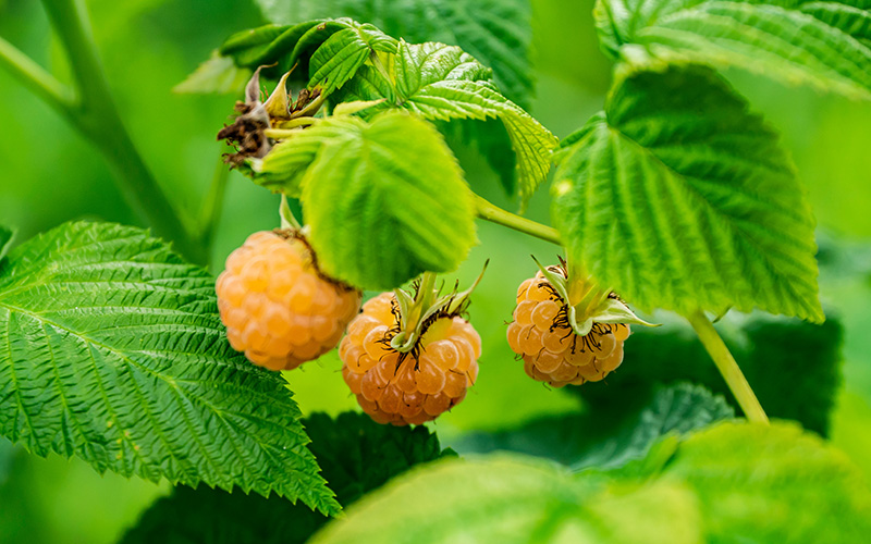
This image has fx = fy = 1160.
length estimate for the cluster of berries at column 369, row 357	0.059 m
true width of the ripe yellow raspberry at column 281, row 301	0.018 m
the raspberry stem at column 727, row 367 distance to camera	0.157 m
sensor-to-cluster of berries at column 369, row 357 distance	0.172 m
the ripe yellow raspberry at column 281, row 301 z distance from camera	0.153 m
